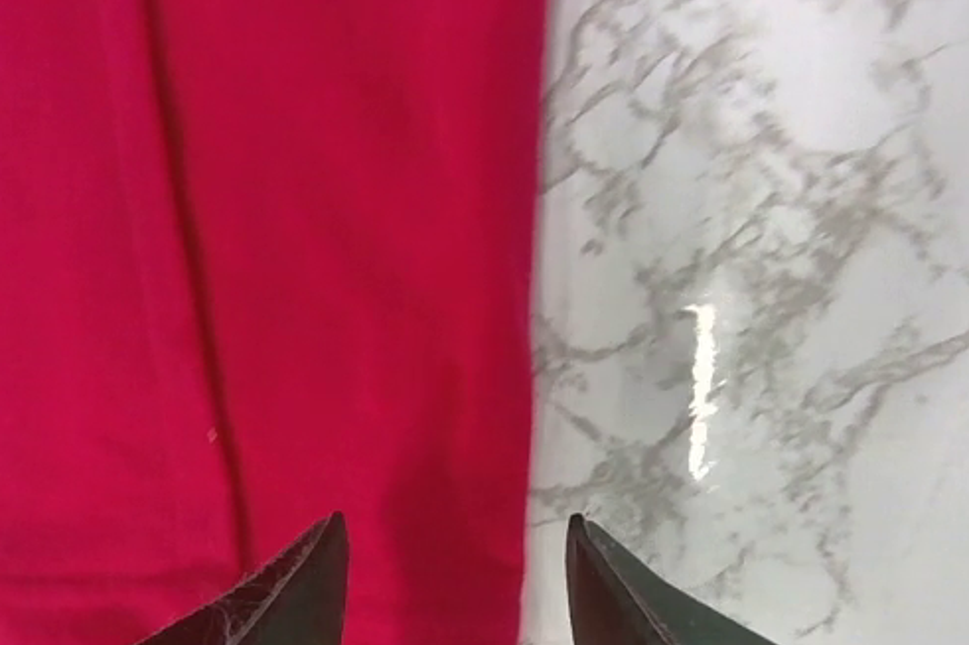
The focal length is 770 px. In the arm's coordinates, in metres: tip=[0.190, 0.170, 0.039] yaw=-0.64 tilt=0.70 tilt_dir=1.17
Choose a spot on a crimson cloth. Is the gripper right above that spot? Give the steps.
Crimson cloth: at (184, 217)
Spot straight below the gripper: (477, 502)
Offset right in the picture ≈ -0.067 m
Offset up in the picture ≈ 0.063 m
Picture right, in the arm's axes = (cos(yaw), sin(yaw)) = (cos(-0.64), sin(-0.64)) = (0.802, -0.597)
Picture up, in the arm's axes = (-sin(yaw), cos(yaw)) = (0.597, 0.802)
Move = offset right × picture right + offset up × picture up = -0.067 × (0.802, -0.597) + 0.063 × (0.597, 0.802) = (-0.016, 0.091) m
New position = tip + move = (0.190, 0.170) + (-0.016, 0.091) = (0.174, 0.261) m
Length of the move = √((-0.016)² + 0.091²) = 0.092 m
Lined up (within 0.02 m)? 0.092 ≥ 0.02, so no
